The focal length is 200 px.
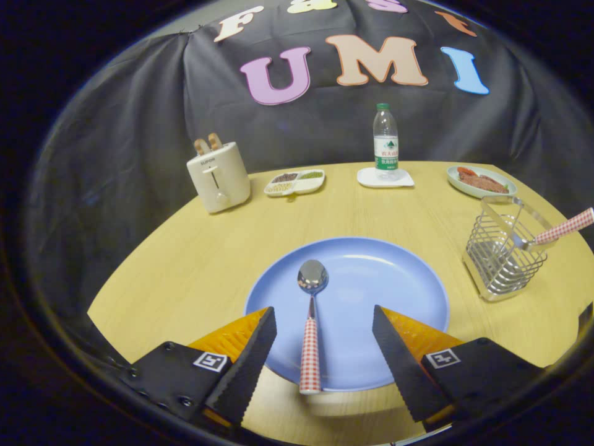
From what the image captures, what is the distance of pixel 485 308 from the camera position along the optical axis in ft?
0.42

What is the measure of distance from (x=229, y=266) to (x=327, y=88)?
0.74 meters

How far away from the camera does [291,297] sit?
0.22 m

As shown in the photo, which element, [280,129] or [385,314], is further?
[280,129]

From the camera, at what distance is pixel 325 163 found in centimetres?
78.0

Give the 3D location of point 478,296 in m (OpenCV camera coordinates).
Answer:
(0.205, 0.097, 0.147)

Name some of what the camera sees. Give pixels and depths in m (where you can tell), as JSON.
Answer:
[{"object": "cream toaster", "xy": [218, 176], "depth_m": 0.461}, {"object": "spoon", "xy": [310, 322], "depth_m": 0.165}, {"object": "water bottle", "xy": [386, 144]}, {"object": "divided white dish", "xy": [294, 183], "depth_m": 0.538}, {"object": "wire cutlery holder", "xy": [500, 254]}, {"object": "blue plate", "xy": [385, 291], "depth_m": 0.197}]

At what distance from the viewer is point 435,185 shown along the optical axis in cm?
41.6

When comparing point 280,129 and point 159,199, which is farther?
point 159,199

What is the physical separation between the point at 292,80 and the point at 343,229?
703 millimetres

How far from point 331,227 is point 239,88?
0.80 metres

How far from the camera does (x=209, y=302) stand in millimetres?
245

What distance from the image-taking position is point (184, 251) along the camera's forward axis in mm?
381

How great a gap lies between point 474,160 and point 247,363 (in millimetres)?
973

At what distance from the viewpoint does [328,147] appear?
0.74 metres

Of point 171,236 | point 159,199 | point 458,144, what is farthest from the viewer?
point 159,199

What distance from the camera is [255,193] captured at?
58.5 centimetres

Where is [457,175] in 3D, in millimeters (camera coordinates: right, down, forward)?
(431, -159, 413)
